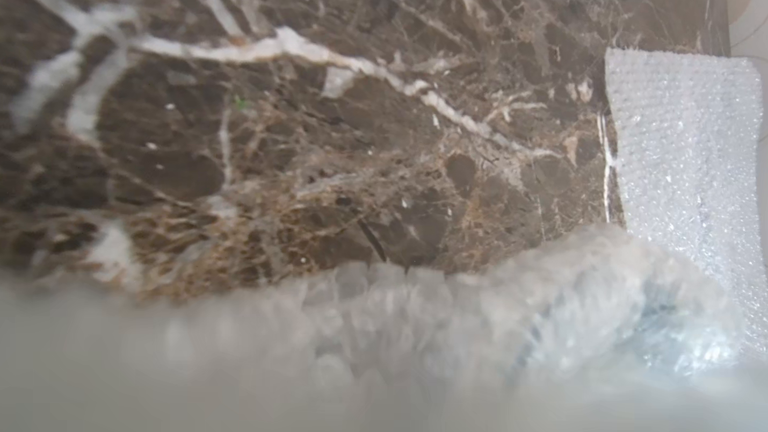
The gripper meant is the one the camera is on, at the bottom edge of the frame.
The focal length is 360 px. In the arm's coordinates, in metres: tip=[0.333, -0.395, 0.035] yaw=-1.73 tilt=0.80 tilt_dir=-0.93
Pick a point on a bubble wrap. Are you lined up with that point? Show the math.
Bubble wrap: at (685, 102)
Spot straight below the gripper: (349, 404)
Offset right in the image ≈ 0.278 m
Offset up in the image ≈ 0.149 m
Image right, in the arm's axes = (cos(yaw), sin(yaw)) = (cos(-1.73), sin(-1.73)) = (-0.159, -0.987)
Image up, in the arm's axes = (-sin(yaw), cos(yaw)) = (0.987, -0.159)
Move = offset right * image right + offset up * image up = 0.278 * (-0.159, -0.987) + 0.149 * (0.987, -0.159) = (0.103, -0.298) m
Goal = tip + move = (0.333, -0.395) + (0.103, -0.298) = (0.436, -0.693) m
Length of the move = sqrt(0.103^2 + (-0.298)^2) = 0.315 m
Lined up (within 0.02 m)? 0.315 >= 0.02, so no
